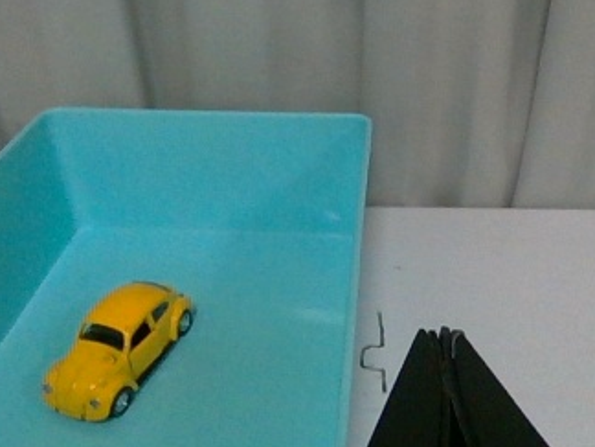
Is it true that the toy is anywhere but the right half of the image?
yes
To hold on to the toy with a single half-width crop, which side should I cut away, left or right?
right
